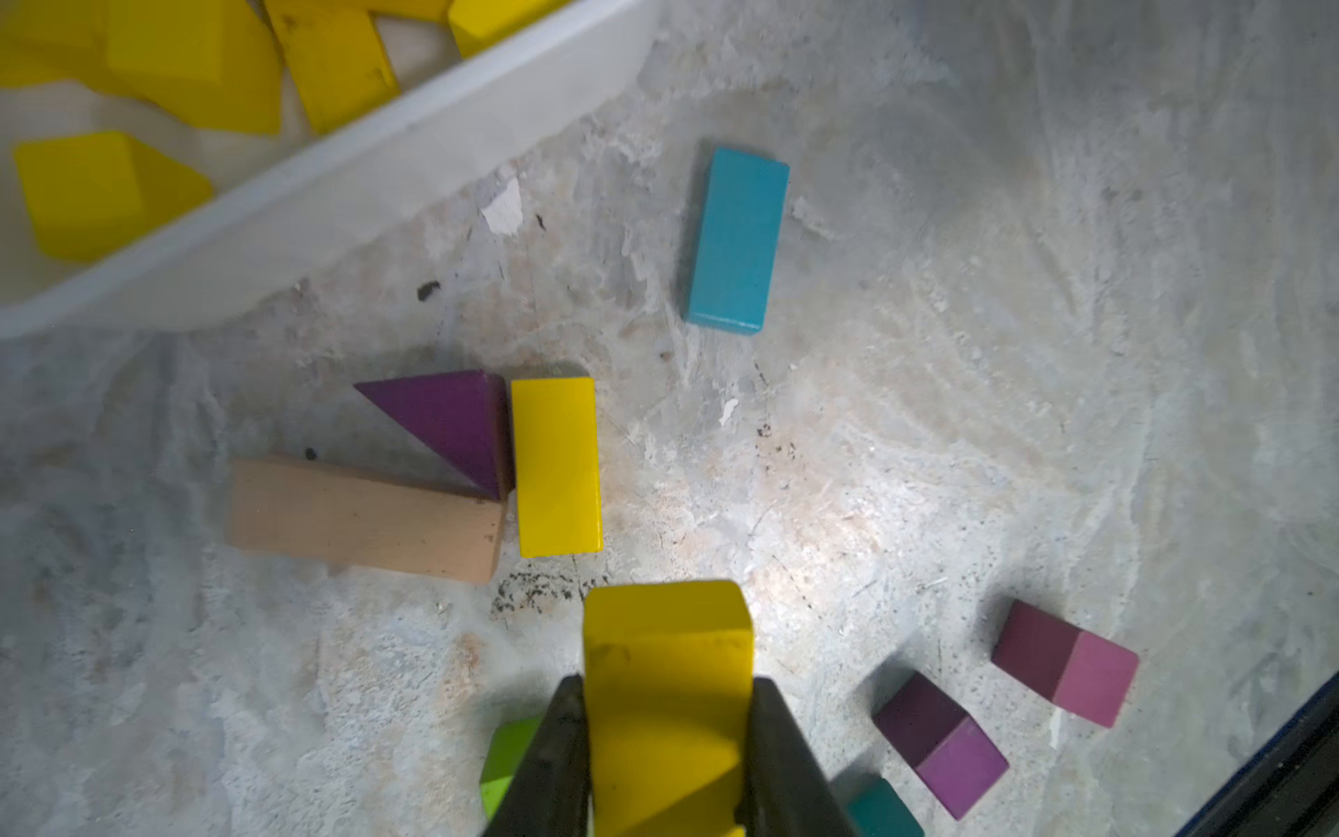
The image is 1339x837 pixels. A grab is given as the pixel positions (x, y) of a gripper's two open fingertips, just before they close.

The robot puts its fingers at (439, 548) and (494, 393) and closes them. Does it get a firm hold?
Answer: No

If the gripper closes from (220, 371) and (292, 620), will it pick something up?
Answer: No

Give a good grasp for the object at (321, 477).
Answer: [[418, 347], [432, 603]]

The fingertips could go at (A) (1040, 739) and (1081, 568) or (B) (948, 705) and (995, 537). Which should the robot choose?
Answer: A

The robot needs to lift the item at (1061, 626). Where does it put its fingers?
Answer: [[1017, 738], [1064, 558]]

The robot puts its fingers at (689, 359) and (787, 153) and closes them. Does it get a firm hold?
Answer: Yes

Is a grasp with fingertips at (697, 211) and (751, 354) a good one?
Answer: No

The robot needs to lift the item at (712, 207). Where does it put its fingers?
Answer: [[666, 234], [792, 265]]

